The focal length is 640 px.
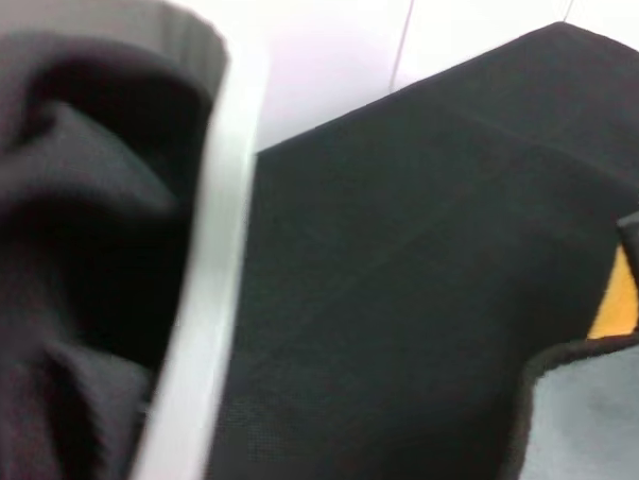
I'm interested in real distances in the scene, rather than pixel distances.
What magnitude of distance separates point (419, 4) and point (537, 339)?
1.112 feet

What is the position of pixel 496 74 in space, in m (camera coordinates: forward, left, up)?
(0.683, -0.184, 0.172)

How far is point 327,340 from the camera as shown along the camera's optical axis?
0.361 m

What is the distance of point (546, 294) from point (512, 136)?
0.686 feet

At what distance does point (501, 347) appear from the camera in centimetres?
38.1

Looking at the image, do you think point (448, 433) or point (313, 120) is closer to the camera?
point (448, 433)

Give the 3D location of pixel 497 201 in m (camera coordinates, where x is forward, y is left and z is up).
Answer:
(0.500, -0.136, 0.030)

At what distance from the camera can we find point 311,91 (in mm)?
541

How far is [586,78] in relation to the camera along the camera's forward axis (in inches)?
28.08

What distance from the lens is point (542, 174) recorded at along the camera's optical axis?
0.543 meters

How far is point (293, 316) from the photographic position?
1.217ft

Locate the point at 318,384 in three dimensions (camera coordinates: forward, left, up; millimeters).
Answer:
(337, 0, -76)

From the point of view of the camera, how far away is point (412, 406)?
337 mm

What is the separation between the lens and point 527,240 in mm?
467

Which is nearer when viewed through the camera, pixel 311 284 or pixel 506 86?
pixel 311 284

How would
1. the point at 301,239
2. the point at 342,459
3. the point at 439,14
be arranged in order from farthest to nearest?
the point at 439,14 > the point at 301,239 > the point at 342,459

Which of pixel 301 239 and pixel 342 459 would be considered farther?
pixel 301 239

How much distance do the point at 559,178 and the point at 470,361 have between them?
239mm

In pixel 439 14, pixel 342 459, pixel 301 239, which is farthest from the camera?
pixel 439 14

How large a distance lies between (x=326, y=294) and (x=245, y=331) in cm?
5.9

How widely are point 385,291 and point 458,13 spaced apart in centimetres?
36.8

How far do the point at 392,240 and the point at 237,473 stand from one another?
0.202 metres

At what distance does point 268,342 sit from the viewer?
1.157 feet
